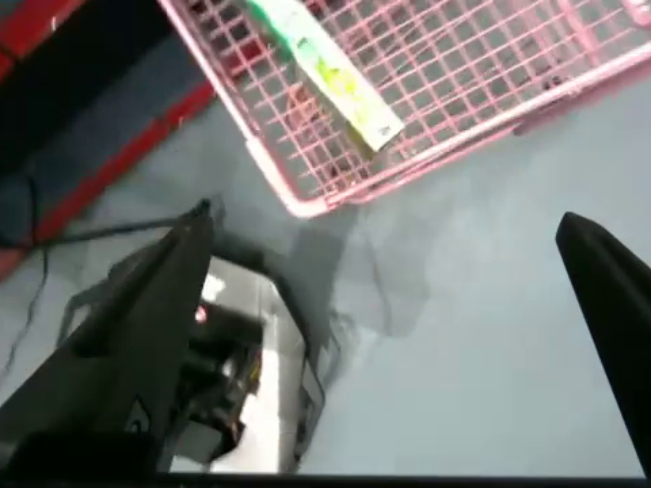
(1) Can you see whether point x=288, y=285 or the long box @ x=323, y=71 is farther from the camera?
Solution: Point x=288, y=285
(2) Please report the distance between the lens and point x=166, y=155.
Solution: 1105 mm
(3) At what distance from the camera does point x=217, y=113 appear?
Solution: 1074 mm
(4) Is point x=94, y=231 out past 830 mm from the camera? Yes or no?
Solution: Yes
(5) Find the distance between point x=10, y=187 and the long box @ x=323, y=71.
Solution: 971 mm
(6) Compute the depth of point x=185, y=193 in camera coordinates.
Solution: 1118 mm
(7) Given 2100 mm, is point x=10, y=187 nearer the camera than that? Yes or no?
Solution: Yes
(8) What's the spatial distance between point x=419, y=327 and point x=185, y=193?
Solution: 662 mm
